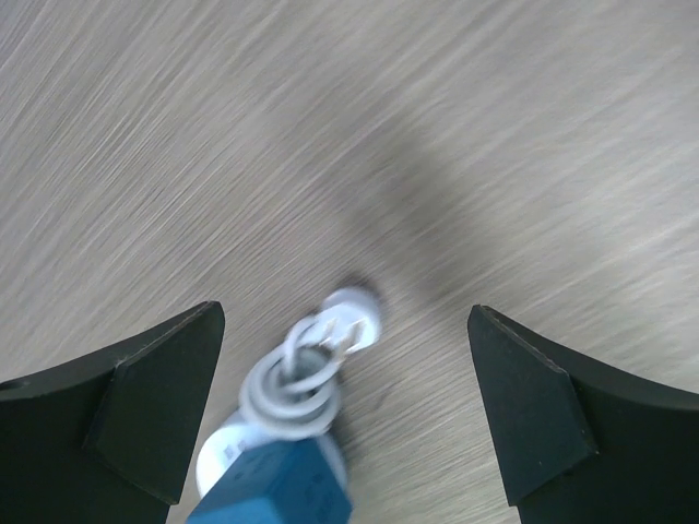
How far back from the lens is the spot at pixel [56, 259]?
0.335 meters

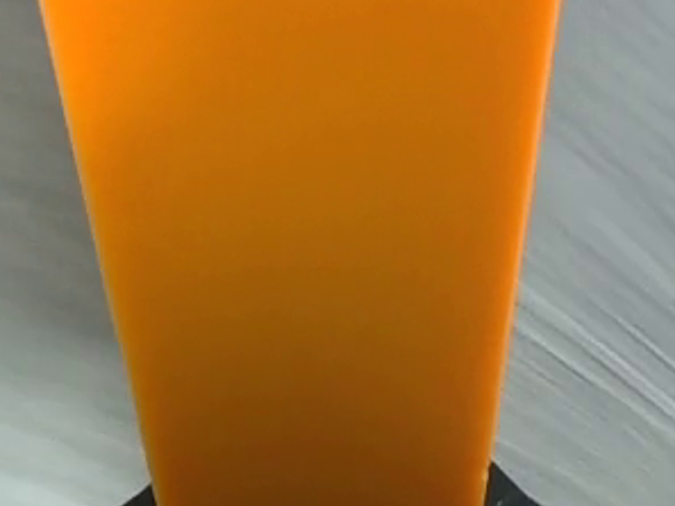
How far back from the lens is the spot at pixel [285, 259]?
0.066 meters

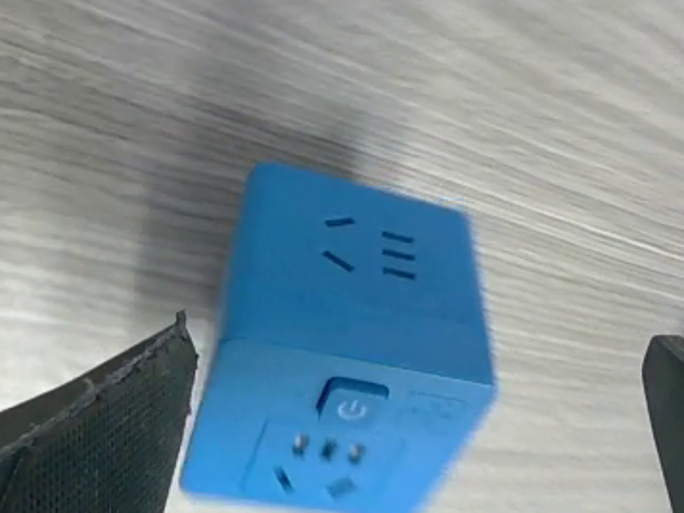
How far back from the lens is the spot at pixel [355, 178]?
0.229 meters

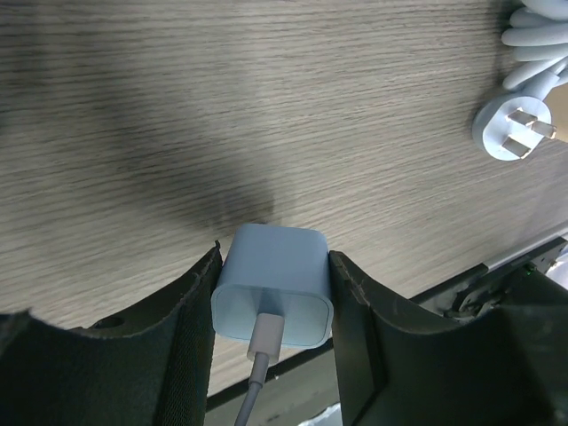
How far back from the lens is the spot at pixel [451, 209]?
0.257 meters

